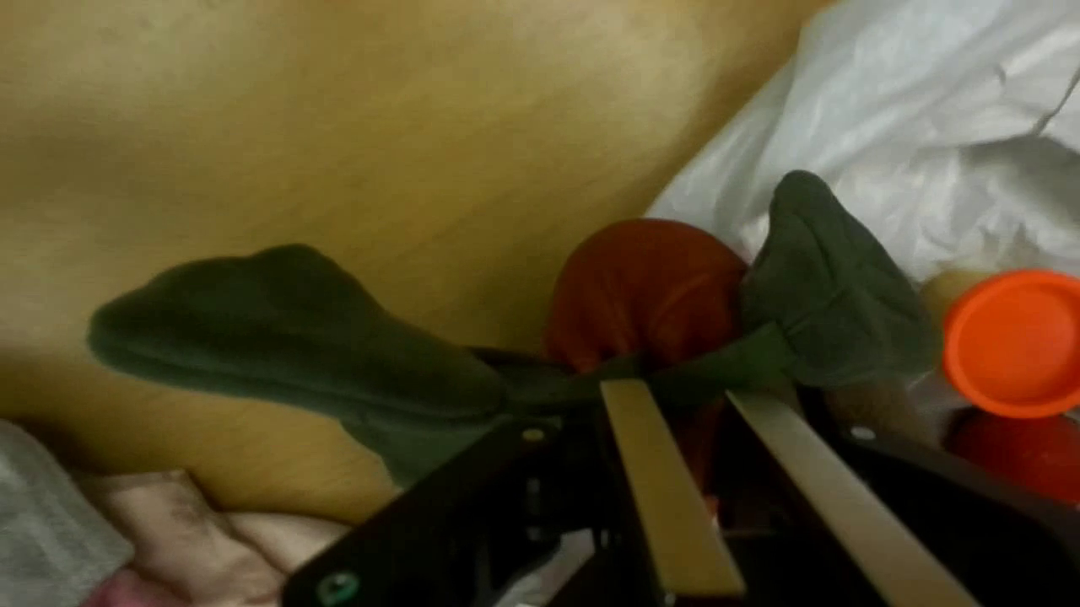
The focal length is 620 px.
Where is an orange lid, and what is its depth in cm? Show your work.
Location: (1014, 317)
Opposite edges: (1011, 272), (1011, 416)
Size in the image = 416 - 272 = 144 px
Actual size: about 5.0 cm
Distance from the camera = focal length * actual size / size in the image = 620 * 5.0 / 144 = 21.5 cm
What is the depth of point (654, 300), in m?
0.152
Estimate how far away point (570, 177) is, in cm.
24.6
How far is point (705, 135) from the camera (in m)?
0.247
